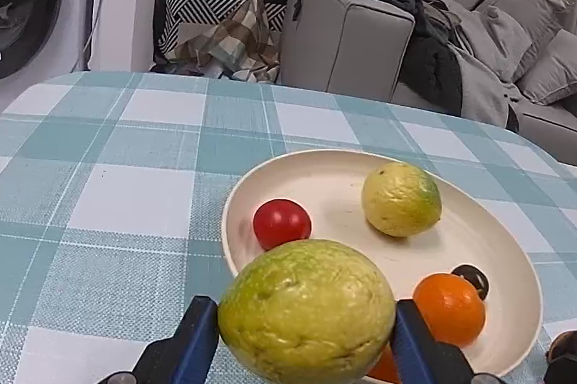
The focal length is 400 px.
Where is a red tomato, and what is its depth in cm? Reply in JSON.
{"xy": [280, 221], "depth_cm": 21.2}
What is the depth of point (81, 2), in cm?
86.8
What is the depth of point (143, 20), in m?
1.137
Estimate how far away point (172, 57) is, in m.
1.518
